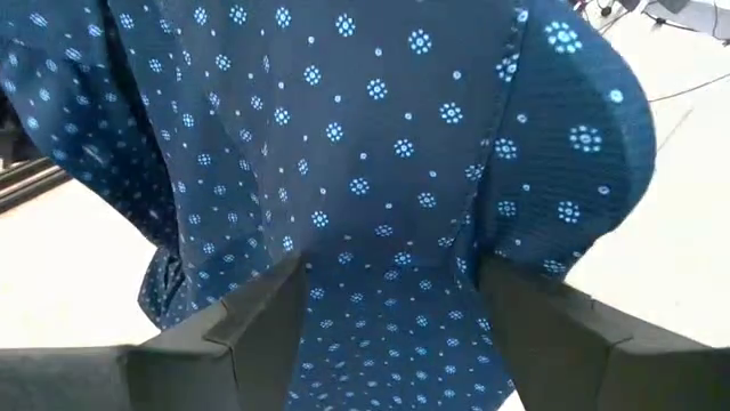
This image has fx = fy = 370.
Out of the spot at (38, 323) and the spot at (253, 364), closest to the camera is the spot at (253, 364).
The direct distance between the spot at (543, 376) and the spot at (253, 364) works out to 5.8 cm.
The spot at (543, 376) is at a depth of 7.6 cm.
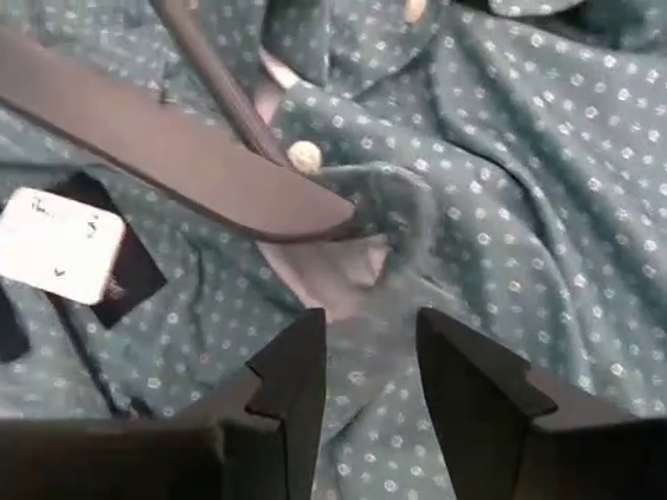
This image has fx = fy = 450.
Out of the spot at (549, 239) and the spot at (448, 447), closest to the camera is the spot at (448, 447).
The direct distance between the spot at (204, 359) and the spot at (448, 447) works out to 10.4 cm.
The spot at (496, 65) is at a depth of 16.2 cm.
